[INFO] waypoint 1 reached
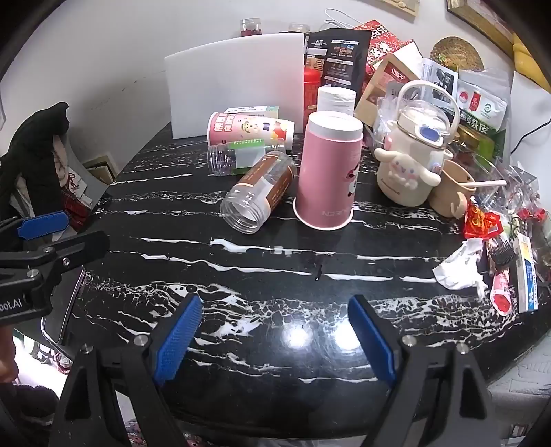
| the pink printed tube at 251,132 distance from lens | 36.1 cm |
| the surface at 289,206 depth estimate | 30.9 cm |
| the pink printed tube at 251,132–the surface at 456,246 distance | 41.3 cm |
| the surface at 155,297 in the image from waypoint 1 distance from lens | 22.6 cm |
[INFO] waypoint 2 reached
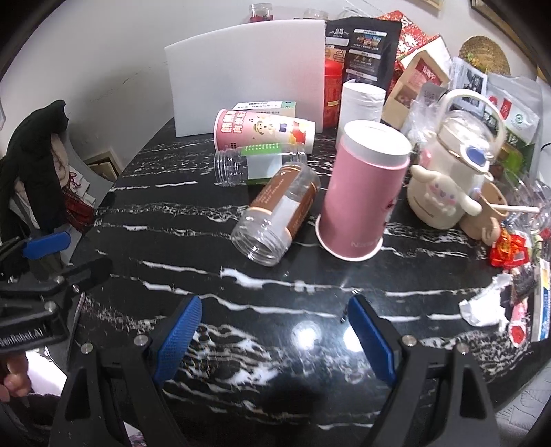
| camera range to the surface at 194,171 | 35.7 cm |
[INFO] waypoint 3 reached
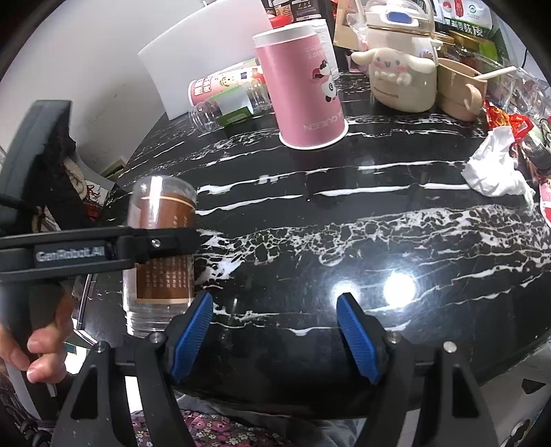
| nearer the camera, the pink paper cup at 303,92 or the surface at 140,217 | The surface at 140,217 |
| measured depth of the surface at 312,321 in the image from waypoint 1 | 20.6 cm |
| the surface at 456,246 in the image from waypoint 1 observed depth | 25.0 cm |
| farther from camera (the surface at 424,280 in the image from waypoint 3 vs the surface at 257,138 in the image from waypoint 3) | The surface at 257,138 in the image from waypoint 3 |
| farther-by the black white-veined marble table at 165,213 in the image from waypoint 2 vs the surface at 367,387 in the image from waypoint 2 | 14.7 cm |
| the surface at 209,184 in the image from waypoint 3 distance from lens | 24.9 cm |
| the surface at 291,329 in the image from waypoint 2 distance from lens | 19.8 cm |
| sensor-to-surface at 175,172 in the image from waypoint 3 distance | 30.1 cm |
